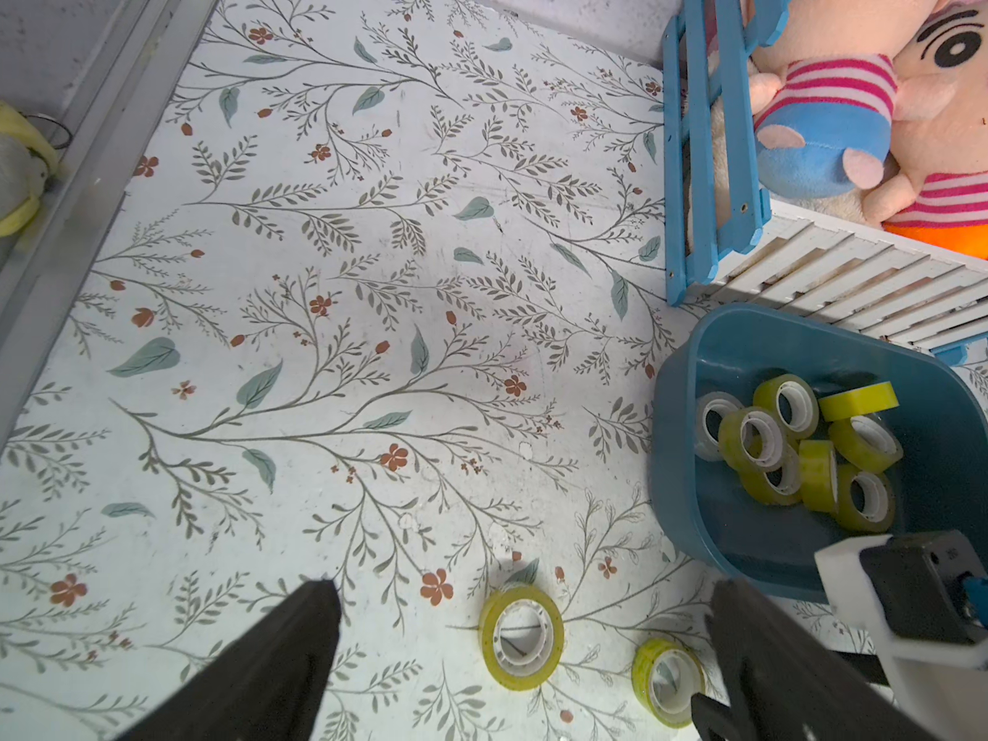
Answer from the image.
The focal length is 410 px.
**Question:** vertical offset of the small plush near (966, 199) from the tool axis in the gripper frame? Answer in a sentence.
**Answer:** Nudge it 5.3 centimetres up.

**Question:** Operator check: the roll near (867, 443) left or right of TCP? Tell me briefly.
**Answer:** Right, judging by the image.

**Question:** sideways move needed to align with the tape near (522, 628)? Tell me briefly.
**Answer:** Looks like 0.8 centimetres left.

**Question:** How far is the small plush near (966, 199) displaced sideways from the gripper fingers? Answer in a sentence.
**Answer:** I'd say 31.6 centimetres right.

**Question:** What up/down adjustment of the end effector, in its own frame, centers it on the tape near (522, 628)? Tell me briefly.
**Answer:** 15.6 centimetres down relative to the gripper axis.

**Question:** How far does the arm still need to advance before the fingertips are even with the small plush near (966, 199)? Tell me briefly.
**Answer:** 26.1 centimetres from the fingertips.

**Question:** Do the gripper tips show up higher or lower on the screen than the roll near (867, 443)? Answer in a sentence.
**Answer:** In the photo, the gripper tips appear lower than the roll near (867, 443).

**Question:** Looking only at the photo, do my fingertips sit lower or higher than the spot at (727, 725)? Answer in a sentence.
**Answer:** The fingertips are higher in the photo.

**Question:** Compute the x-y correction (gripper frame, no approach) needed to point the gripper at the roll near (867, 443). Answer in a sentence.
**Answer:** You'd move 26.3 centimetres right and 11.1 centimetres down.

